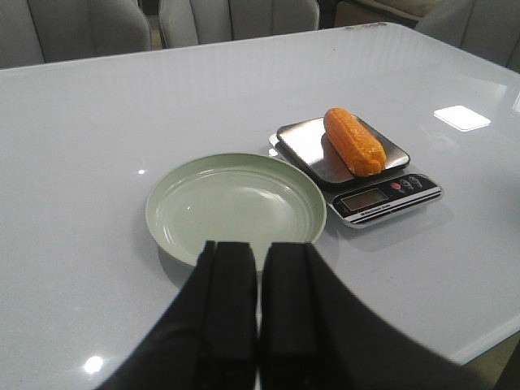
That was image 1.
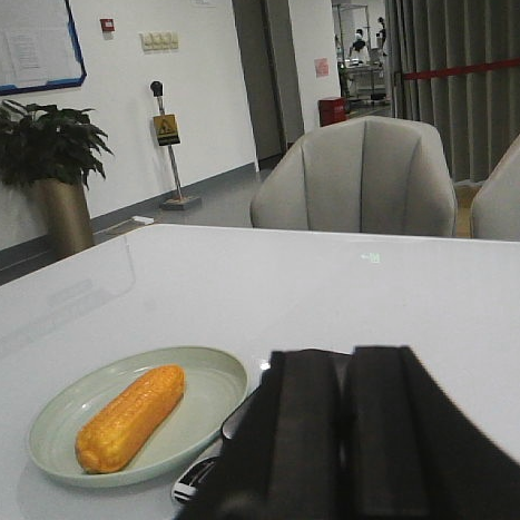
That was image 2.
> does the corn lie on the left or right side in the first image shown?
Right.
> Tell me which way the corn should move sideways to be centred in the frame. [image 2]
Right.
